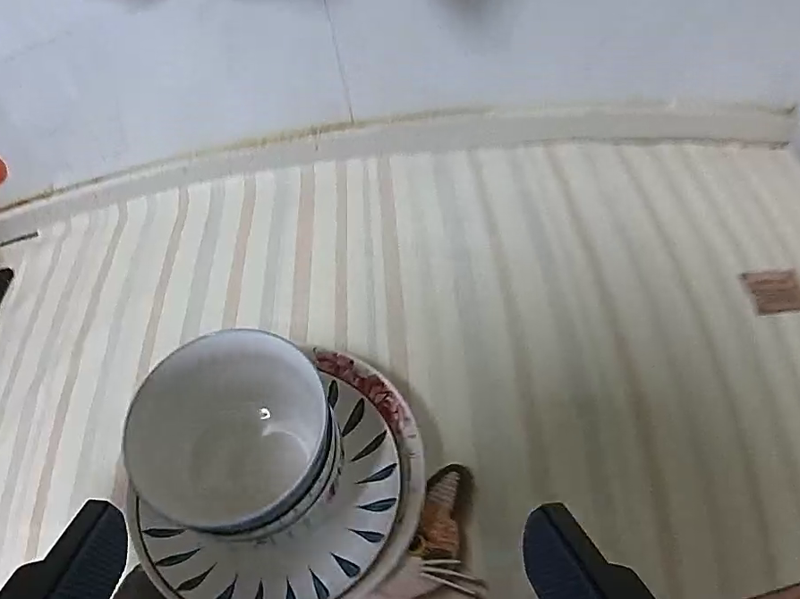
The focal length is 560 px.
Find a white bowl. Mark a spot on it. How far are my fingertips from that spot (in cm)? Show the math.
Where the fingertips would meet: pixel (329, 510), depth ≈ 12.9 cm
White bowl: pixel (229, 429), depth ≈ 33.9 cm
Ahead = object depth - fingertip depth = 33.9 - 12.9 = 21.0 cm
Right of the fingertips ≈ -6.0 cm
Down from the fingertips ≈ 0.8 cm
Straight-line distance = √(ahead² + right² + down²) = √(21.0² + (-6.0)² + 0.8²) = 21.9 cm
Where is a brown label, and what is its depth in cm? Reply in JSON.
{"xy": [776, 292], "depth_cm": 37.9}
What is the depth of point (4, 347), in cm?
53.8
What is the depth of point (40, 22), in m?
0.414
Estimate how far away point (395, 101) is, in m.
0.515
